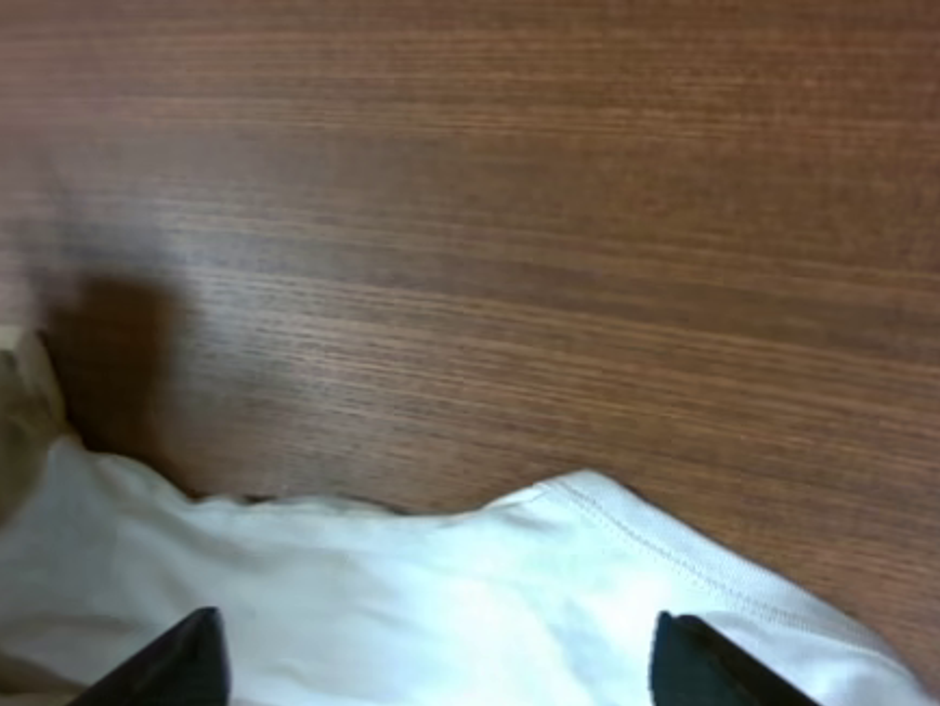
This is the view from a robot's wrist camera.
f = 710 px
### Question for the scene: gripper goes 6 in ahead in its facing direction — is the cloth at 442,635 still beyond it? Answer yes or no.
No.

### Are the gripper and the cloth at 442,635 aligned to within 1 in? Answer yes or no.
No.

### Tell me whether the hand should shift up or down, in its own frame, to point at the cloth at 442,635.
Down.

